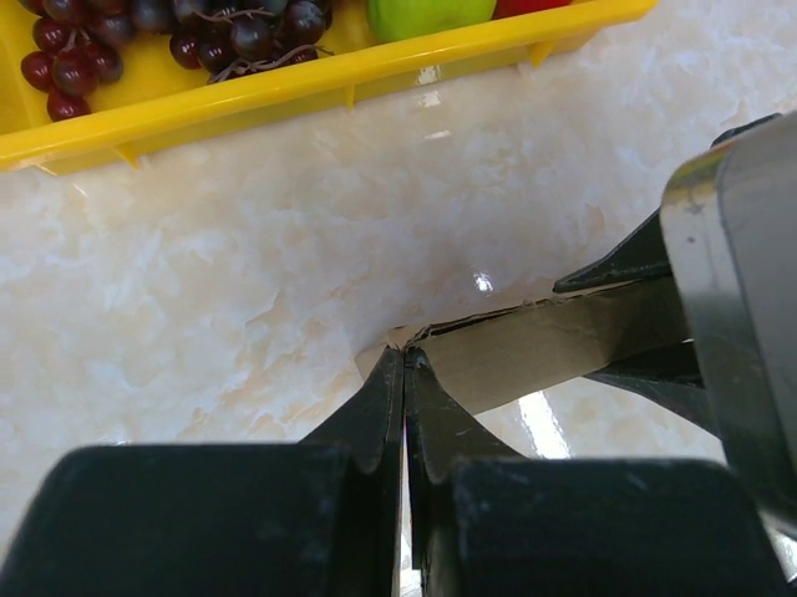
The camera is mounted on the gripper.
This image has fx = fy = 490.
jaw tip to the red fruit at x=65, y=106 distance - 0.238 m.
fingers to the yellow tray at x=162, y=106 forward along the tool axis - 0.127 m.
the yellow tray lateral displacement from the fingertips - Left by 0.113 m.
